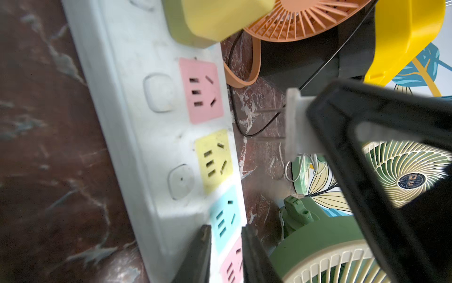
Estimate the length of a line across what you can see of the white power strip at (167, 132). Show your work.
Actual size ~ 7.8 cm
Edges: (109, 151), (230, 113)
Size in the image = sqrt((230 - 109)**2 + (151 - 113)**2) = 127 px
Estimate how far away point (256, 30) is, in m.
0.180
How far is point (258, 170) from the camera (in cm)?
24.4
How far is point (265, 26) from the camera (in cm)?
17.6
